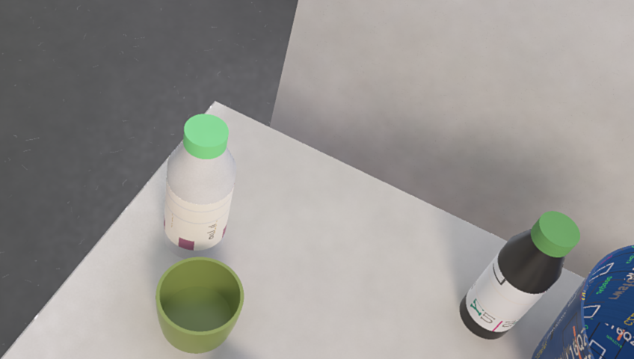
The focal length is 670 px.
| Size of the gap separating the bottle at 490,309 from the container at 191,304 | 186 mm |
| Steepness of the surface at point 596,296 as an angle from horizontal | 83 deg |
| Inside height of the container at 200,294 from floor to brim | 34 mm |
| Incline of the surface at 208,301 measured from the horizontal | 0 deg |
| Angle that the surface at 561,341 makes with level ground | 83 deg |
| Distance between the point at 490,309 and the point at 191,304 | 230 mm |
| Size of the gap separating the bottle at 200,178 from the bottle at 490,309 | 205 mm |
